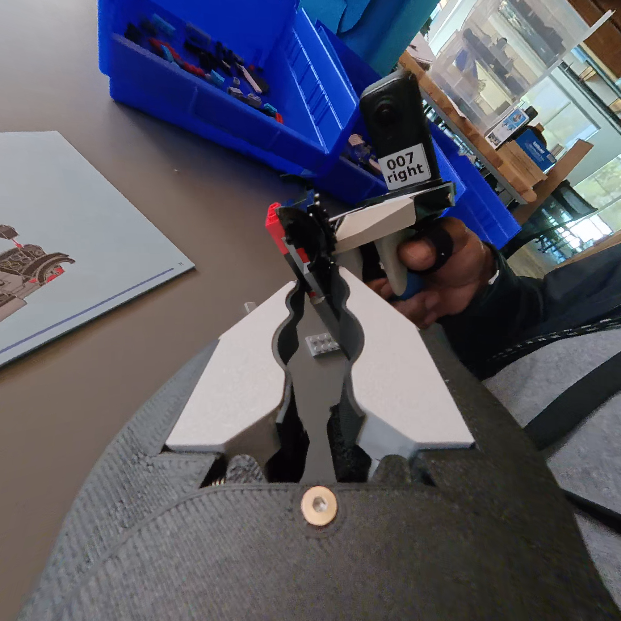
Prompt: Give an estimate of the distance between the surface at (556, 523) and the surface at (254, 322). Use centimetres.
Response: About 8.8 cm.

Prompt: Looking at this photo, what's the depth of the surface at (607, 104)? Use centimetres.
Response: Its depth is about 482.9 cm.

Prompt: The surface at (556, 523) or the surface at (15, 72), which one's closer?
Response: The closer one is the surface at (556, 523).

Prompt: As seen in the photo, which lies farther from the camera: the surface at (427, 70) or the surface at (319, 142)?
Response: The surface at (427, 70) is further away.

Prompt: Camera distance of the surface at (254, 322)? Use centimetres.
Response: 10.2 cm or so.

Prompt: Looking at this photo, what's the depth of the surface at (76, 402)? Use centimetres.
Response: It's 13.4 cm away.

